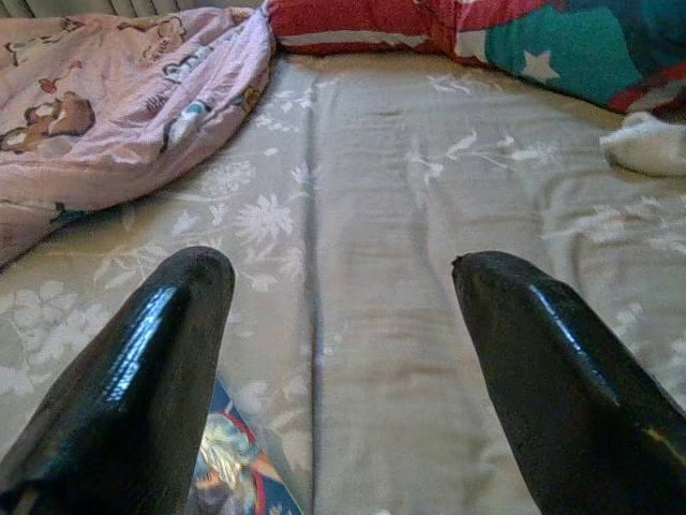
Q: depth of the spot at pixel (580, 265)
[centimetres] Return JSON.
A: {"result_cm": 47.2}
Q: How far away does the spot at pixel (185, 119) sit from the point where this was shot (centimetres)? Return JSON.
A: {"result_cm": 64.6}
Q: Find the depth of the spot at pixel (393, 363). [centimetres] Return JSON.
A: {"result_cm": 40.8}
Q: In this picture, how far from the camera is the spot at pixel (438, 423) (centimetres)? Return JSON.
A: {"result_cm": 36.5}
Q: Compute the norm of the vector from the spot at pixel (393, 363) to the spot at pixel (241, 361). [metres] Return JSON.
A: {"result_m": 0.147}
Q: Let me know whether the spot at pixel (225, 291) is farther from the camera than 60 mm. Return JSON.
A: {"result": true}
